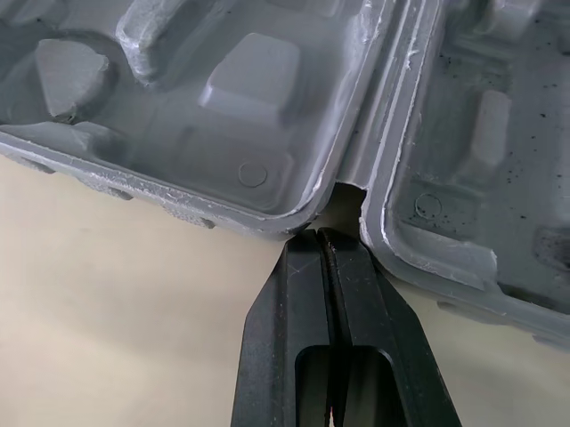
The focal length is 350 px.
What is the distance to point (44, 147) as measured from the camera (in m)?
0.083

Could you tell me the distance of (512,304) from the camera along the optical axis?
0.233 ft

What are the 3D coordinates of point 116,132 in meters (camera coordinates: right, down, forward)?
(-0.049, -0.023, 0.101)

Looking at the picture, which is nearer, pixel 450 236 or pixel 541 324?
pixel 541 324

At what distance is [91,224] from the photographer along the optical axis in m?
0.103

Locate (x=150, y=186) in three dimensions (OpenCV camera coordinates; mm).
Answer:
(-31, -6, 80)

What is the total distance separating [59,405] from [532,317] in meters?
0.113

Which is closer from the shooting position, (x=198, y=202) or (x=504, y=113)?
(x=198, y=202)

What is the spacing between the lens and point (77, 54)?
0.363 ft

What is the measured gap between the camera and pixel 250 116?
10.4 centimetres

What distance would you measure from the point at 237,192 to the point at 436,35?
0.231ft

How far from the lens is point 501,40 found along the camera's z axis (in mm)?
121

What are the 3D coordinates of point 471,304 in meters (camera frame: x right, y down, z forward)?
(0.038, 0.019, 0.072)

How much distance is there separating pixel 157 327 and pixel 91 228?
35 millimetres

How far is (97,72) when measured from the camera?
0.354 ft

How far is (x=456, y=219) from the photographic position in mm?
100

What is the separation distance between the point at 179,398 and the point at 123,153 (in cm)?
6.8

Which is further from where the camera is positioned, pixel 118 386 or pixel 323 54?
pixel 323 54

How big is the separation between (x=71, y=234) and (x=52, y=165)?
0.026 meters

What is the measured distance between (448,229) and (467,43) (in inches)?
2.72

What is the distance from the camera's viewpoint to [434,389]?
0.178ft
